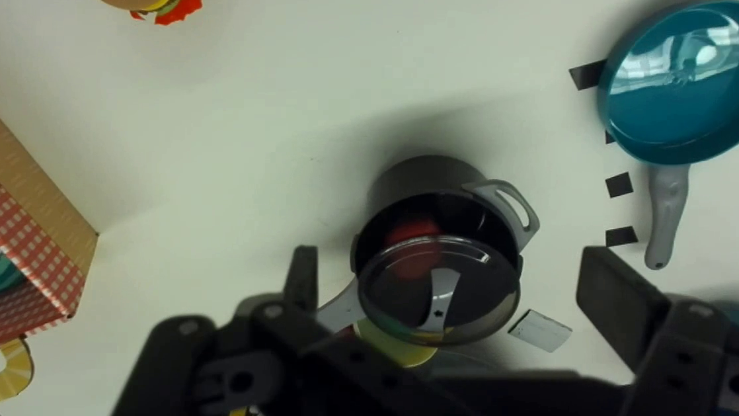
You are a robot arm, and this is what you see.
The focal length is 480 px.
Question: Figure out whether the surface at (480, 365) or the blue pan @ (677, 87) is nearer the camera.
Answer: Looks like the blue pan @ (677, 87).

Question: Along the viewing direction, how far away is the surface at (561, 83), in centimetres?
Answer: The depth is 36.5 cm.

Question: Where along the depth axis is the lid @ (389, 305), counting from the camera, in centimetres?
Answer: 35.1 cm from the camera.

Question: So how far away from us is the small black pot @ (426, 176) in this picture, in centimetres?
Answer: Approximately 34.3 cm.

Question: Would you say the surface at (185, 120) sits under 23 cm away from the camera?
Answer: No

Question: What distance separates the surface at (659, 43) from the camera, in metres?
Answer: Approximately 0.343 m.

